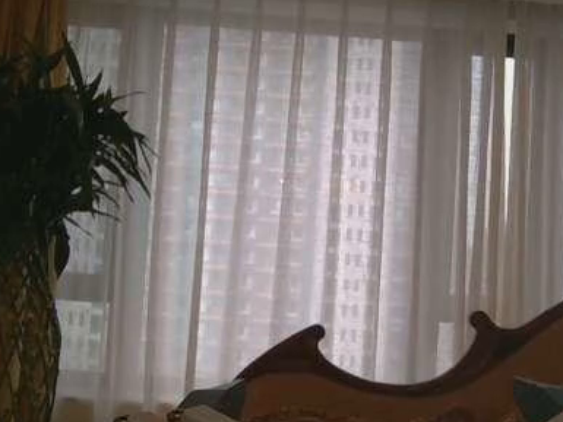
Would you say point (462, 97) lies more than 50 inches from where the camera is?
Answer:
yes
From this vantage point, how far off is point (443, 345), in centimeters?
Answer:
244.8 centimeters
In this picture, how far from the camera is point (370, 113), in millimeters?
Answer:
2607 millimeters
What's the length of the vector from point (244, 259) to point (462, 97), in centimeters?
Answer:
122.6 centimeters
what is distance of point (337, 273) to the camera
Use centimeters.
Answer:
252.4 centimeters
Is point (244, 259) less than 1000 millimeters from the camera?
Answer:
no
